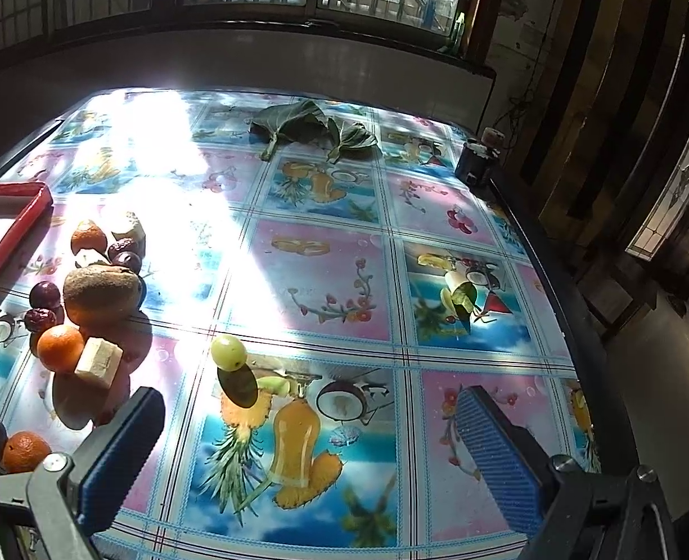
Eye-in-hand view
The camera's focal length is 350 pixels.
Query: Between the small dark container located at [476, 166] and the point at [233, 96], what's closest to the camera?
Result: small dark container located at [476, 166]
Query: Distance from camera: which is greater, the point at [148, 115] or the point at [524, 117]?
Result: point at [524, 117]
Query: Work out how far the point at [353, 85] is from the camera's viewpoint. [cm] Just the number.
Result: 122.2
Query: What's the distance between the point at [393, 457] and the small dark container located at [476, 166]? [cm] Just the number.
Result: 42.3
Query: How far is the point at [245, 259] from where the picture was taken? [cm] Just the number.
Result: 29.4
Query: farther from camera: the point at [393, 457] than the point at [440, 332]?
Result: nope
Query: Between the point at [440, 332] and the point at [245, 259], what's the distance? [cm] Just the number.
Result: 17.8
